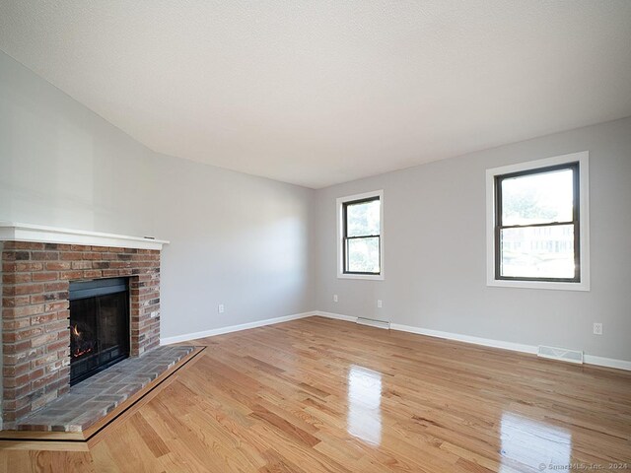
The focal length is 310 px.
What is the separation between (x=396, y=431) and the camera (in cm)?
199

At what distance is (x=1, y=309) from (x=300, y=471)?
211cm

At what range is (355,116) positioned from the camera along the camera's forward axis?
9.87ft

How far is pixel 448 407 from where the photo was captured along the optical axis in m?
2.30

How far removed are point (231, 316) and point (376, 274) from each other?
2.40 m

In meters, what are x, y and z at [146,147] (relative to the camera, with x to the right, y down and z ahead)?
(-2.07, -1.09, 3.83)

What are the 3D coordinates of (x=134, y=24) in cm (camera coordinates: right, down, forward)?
(-105, -123, 180)

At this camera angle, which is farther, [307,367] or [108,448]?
[307,367]

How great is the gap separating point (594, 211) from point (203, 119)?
407 cm

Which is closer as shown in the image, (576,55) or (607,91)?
(576,55)

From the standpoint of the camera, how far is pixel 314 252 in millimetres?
6090

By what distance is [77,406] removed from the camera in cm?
221

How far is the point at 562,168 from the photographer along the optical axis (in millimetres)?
3479

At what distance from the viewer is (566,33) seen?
6.22 feet

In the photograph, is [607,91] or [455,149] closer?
[607,91]

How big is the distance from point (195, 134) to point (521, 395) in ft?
12.8

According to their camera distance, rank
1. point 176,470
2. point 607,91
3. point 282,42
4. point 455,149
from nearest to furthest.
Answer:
point 176,470 → point 282,42 → point 607,91 → point 455,149

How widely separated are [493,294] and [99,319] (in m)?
4.36

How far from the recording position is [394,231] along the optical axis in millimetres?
4902

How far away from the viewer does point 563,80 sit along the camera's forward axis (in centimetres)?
241

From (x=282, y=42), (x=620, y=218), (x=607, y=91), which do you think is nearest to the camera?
(x=282, y=42)

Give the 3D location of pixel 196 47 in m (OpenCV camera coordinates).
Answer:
(-0.76, -1.21, 2.01)

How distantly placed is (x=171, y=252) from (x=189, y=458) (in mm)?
2820
